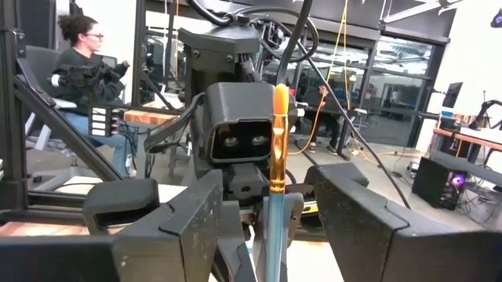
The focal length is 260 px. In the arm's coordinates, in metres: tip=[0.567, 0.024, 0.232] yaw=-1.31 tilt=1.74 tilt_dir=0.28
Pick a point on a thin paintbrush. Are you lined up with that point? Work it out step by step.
Thin paintbrush: at (281, 93)
Going straight down, the gripper lands at: (272, 199)
Gap right in the image ≈ -0.002 m
Gap up in the image ≈ 0.005 m
Image right, in the arm's axes = (cos(yaw), sin(yaw)) = (cos(-1.31), sin(-1.31)) = (0.258, -0.966)
Image up, in the arm's axes = (-sin(yaw), cos(yaw)) = (0.966, 0.258)
Move = gap right × image right + gap up × image up = -0.002 × (0.258, -0.966) + 0.005 × (0.966, 0.258) = (0.004, 0.003) m
New position = tip + move = (0.567, 0.024) + (0.004, 0.003) = (0.571, 0.027) m
Distance to move = √(0.004² + 0.003²) = 0.005 m
Lined up (within 0.02 m)? 0.005 < 0.02, so yes
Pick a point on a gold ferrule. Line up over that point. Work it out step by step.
Gold ferrule: at (279, 121)
Going straight down, the gripper lands at: (272, 199)
Gap right in the image ≈ 0.000 m
Gap up in the image ≈ 0.002 m
Image right, in the arm's axes = (cos(yaw), sin(yaw)) = (cos(-1.31), sin(-1.31)) = (0.258, -0.966)
Image up, in the arm's axes = (-sin(yaw), cos(yaw)) = (0.966, 0.258)
Move = gap right × image right + gap up × image up = 0.000 × (0.258, -0.966) + 0.002 × (0.966, 0.258) = (0.002, 0.001) m
New position = tip + move = (0.567, 0.024) + (0.002, 0.001) = (0.569, 0.025) m
Distance to move = √(0.002² + 0.001²) = 0.002 m
Lined up to begin with (within 0.02 m)? 0.002 < 0.02, so yes
